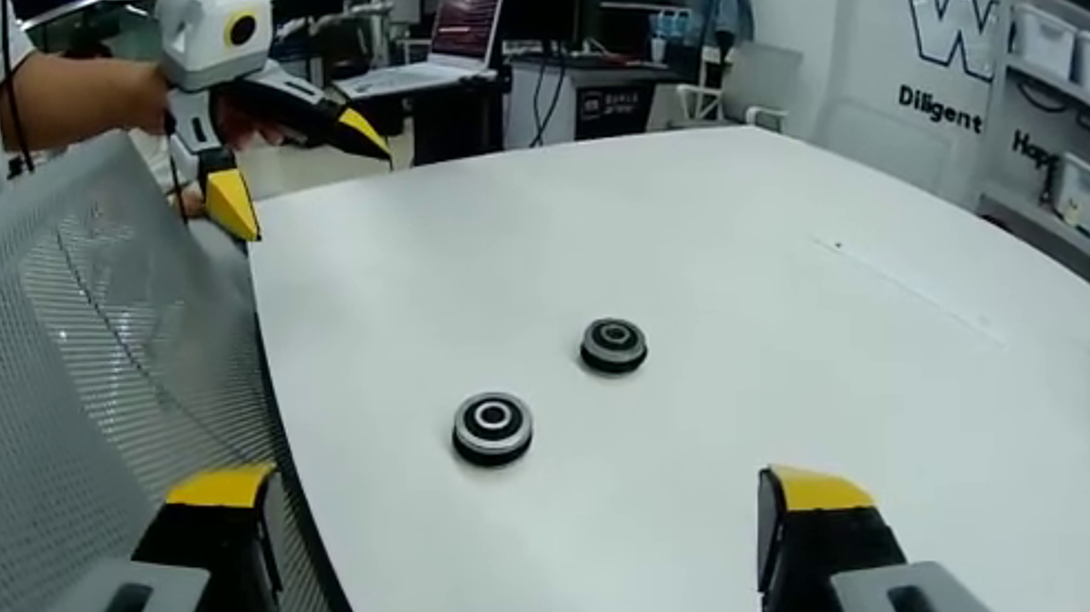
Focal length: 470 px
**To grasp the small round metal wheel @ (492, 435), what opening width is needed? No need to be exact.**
39 millimeters

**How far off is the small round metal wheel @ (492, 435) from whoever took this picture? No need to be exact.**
229 millimeters

